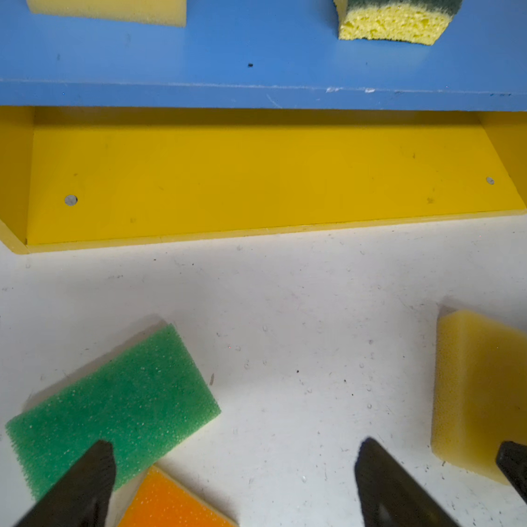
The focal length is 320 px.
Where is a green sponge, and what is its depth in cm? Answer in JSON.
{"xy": [143, 403], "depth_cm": 20.3}
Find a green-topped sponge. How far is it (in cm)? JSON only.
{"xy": [398, 20], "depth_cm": 16.8}
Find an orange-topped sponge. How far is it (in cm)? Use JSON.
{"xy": [171, 526], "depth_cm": 18.4}
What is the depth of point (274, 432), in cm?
23.0
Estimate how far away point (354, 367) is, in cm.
25.7
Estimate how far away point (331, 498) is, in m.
0.22
